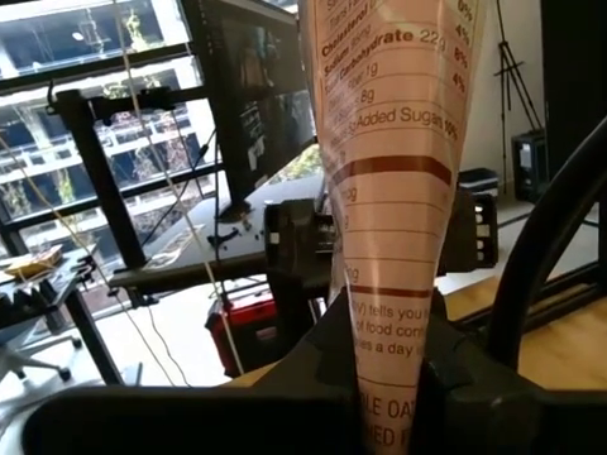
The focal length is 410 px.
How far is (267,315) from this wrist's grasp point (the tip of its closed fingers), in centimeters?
167.9

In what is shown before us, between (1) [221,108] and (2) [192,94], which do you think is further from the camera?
(2) [192,94]

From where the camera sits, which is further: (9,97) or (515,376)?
(9,97)

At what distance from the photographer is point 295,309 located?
900 millimetres

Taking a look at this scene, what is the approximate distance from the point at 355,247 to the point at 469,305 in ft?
2.36

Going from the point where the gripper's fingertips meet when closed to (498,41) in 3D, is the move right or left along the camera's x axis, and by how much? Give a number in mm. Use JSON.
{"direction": "right", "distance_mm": 1645}

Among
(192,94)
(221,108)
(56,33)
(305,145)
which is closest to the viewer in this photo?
(221,108)

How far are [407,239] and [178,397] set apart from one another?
1.64 inches

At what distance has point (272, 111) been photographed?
0.93 metres

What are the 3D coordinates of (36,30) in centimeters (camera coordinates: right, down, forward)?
(-174.7, -128.8, 278.2)

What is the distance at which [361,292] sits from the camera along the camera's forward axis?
68 mm

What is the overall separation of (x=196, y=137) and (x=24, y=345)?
70.77 inches

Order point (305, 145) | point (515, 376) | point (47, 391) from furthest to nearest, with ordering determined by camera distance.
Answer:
1. point (47, 391)
2. point (305, 145)
3. point (515, 376)

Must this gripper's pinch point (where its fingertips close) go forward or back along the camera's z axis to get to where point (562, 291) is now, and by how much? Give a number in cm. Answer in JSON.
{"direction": "forward", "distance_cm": 57.6}

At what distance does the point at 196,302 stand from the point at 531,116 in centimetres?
323.8

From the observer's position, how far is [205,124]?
10.243 ft

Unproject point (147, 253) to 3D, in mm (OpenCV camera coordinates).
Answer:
(-382, 64, 1027)

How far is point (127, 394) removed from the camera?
0.04 metres

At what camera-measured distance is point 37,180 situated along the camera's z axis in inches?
119.27

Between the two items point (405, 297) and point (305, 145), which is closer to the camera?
point (405, 297)

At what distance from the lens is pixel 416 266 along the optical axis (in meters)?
0.06

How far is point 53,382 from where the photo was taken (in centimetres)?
255.2

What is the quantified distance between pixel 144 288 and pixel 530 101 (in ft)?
12.19

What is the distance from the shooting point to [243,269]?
0.87 meters

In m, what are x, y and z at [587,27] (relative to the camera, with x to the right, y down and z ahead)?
(1.647, -1.164, 2.263)

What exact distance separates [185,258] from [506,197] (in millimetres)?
3219

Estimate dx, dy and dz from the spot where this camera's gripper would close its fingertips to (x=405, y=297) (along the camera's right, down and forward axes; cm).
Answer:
(-0.1, -0.9, -4.4)
